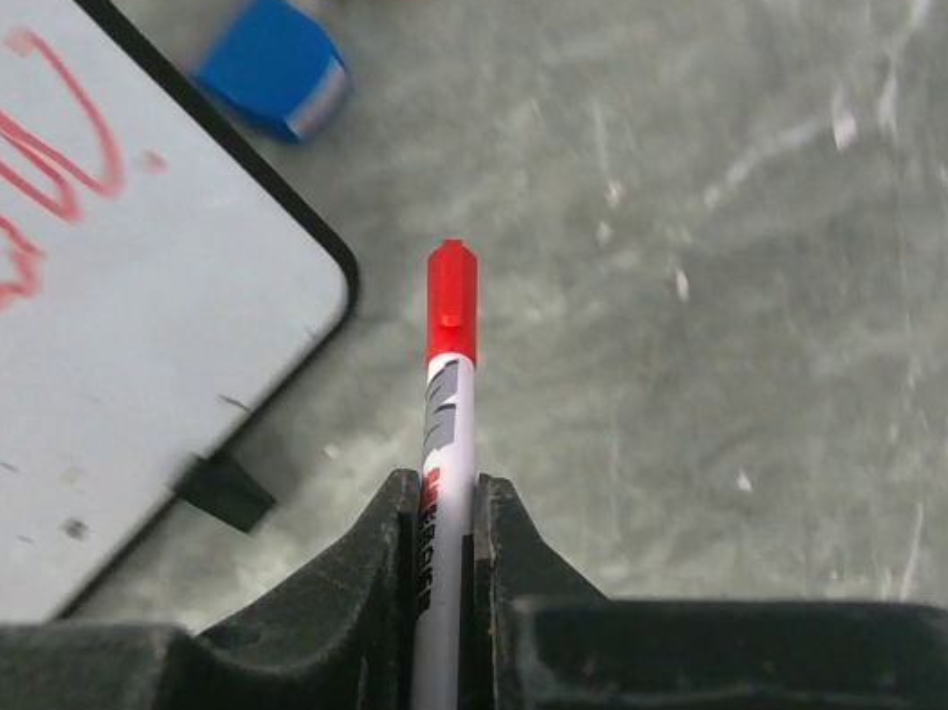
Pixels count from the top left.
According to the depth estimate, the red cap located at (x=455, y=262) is 18.7 cm from the camera.
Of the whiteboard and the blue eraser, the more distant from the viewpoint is the blue eraser.
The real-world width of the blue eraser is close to 4.6 cm.
